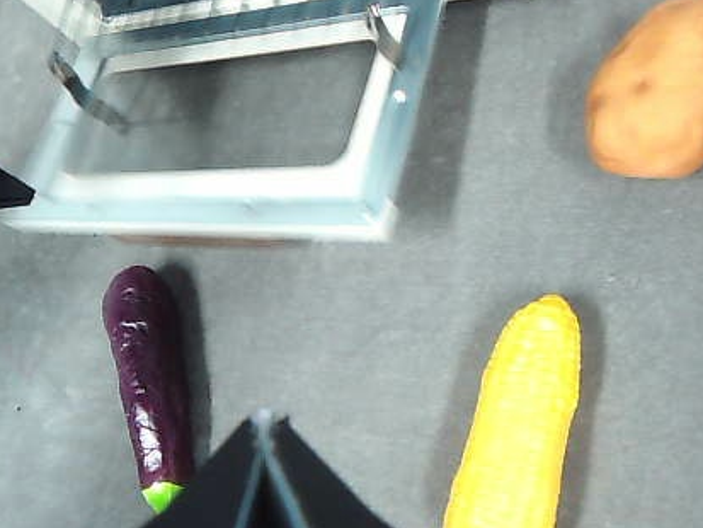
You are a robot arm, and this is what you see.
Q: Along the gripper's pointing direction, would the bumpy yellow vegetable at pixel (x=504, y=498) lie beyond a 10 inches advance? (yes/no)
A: no
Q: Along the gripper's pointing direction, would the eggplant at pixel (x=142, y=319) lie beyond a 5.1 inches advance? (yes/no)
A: yes
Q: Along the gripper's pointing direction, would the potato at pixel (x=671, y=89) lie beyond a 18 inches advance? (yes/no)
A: no
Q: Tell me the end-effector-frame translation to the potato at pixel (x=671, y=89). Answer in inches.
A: In the end effector's frame, the offset from the fingertips to the potato at pixel (x=671, y=89) is 6.9 inches right, 1.2 inches up and 9.0 inches forward.
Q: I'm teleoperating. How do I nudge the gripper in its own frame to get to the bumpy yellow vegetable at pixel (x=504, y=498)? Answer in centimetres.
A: The hand-frame displacement from the fingertips to the bumpy yellow vegetable at pixel (x=504, y=498) is 9.8 centimetres right, 12.6 centimetres down and 15.3 centimetres forward.
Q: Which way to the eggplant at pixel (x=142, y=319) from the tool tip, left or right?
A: Pretty sure it's left.
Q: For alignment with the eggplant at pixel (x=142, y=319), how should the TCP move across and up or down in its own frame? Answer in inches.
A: In the end effector's frame, pointing the fingers straight at the eggplant at pixel (x=142, y=319) calls for a shift of 3.0 inches left and 4.5 inches down.
